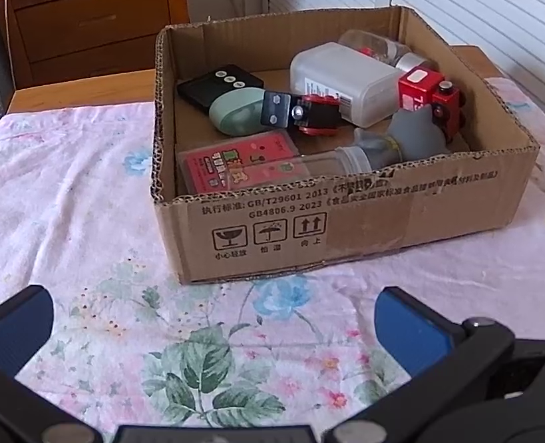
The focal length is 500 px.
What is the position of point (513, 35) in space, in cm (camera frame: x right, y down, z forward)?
(34.0, -24.4, 59.2)

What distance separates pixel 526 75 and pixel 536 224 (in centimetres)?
34.3

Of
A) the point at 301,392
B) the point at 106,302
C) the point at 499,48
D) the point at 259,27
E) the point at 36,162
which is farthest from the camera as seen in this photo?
the point at 499,48

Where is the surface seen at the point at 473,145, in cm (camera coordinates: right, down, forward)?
(16.7, -5.9, 38.3)

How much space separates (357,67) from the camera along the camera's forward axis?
0.402 meters

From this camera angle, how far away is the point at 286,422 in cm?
26.0

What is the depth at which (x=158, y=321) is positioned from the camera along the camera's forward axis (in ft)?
0.999

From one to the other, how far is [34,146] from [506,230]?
16.42 inches

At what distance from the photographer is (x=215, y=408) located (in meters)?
0.266

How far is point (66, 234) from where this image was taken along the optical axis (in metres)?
0.353

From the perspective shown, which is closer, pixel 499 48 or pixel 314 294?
pixel 314 294

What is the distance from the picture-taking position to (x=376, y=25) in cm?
47.3

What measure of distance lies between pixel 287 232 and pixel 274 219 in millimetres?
15

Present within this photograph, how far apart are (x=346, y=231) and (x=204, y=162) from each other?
0.120 metres

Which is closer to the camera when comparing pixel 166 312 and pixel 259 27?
pixel 166 312

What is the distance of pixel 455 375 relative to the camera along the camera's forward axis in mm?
80

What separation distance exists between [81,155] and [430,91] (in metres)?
0.301

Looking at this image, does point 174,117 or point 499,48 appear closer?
point 174,117

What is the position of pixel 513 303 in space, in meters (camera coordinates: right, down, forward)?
(0.165, 0.058, 0.307)

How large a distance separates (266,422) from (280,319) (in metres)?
0.069

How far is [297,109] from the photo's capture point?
0.364 m

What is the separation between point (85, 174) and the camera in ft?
1.307

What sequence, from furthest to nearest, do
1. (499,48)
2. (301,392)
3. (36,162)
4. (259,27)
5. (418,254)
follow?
1. (499,48)
2. (259,27)
3. (36,162)
4. (418,254)
5. (301,392)
